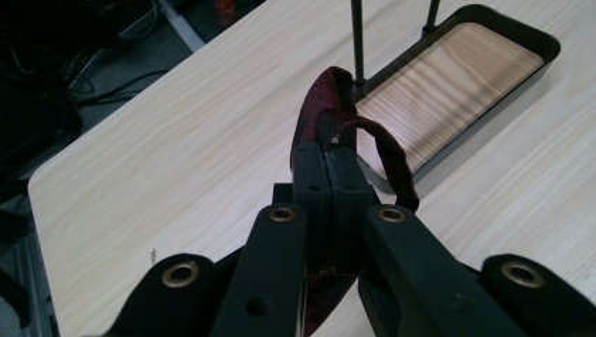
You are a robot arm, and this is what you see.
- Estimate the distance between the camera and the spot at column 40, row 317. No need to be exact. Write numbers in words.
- one hundred one centimetres
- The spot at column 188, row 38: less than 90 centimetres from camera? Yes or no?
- no
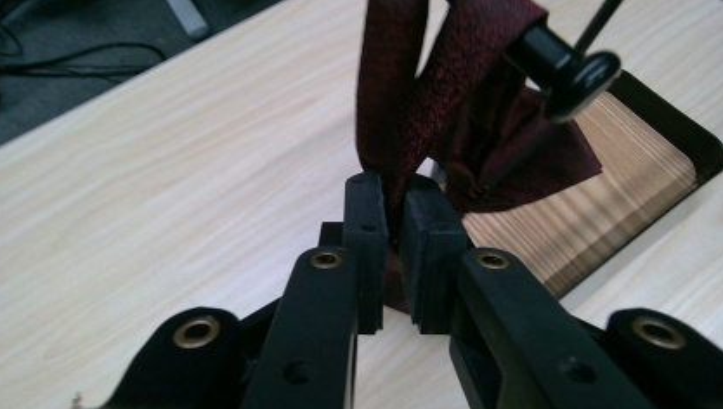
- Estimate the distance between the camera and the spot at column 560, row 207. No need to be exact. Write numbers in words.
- twenty-four centimetres
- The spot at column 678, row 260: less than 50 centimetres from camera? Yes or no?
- yes
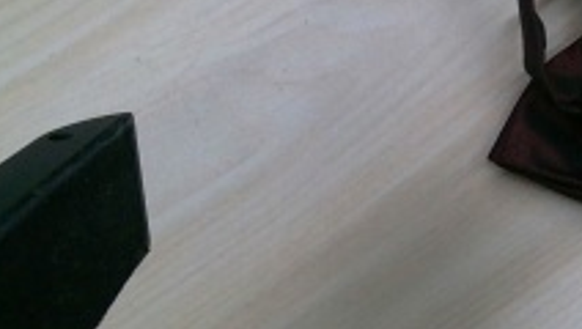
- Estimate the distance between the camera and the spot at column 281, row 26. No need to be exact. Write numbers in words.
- eighteen centimetres
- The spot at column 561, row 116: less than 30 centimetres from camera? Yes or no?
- yes
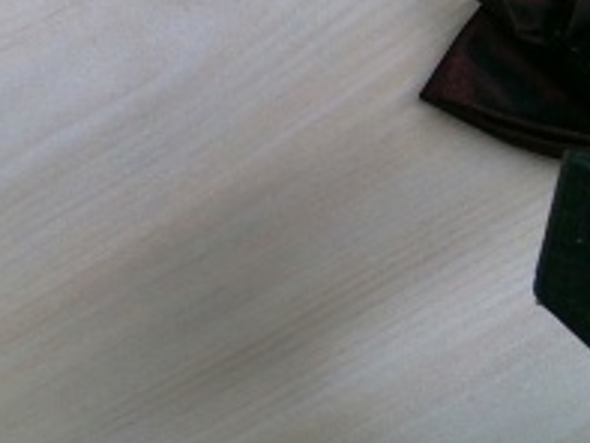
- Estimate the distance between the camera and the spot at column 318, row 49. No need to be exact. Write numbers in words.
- seventeen centimetres
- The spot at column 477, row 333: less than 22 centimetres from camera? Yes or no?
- yes
